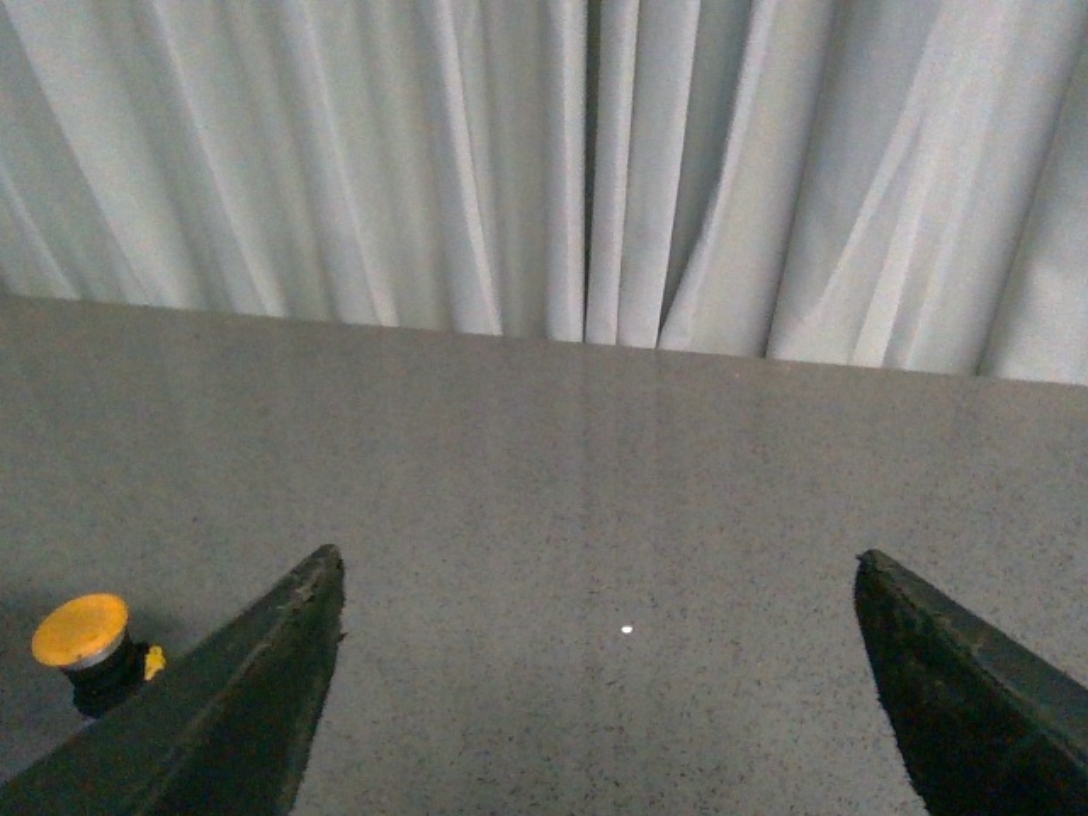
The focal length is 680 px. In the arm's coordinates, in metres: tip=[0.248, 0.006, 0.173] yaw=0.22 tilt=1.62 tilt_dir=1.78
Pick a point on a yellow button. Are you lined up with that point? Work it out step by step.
Yellow button: pixel (80, 633)
Going straight down, the gripper lands: below the picture
Error right in the picture ~ -0.218 m
Error up in the picture ~ 0.141 m
Picture right, in the arm's axes = (cos(yaw), sin(yaw)) = (cos(0.22), sin(0.22)) = (0.976, 0.218)
Picture up, in the arm's axes = (-sin(yaw), cos(yaw)) = (-0.218, 0.976)
Move = error right * picture right + error up * picture up = -0.218 * (0.976, 0.218) + 0.141 * (-0.218, 0.976) = (-0.244, 0.090) m
New position = tip + move = (0.248, 0.006) + (-0.244, 0.090) = (0.004, 0.096) m
Distance to move = sqrt((-0.244)**2 + 0.090**2) = 0.260 m
Lined up (within 0.02 m)? 0.260 >= 0.02, so no
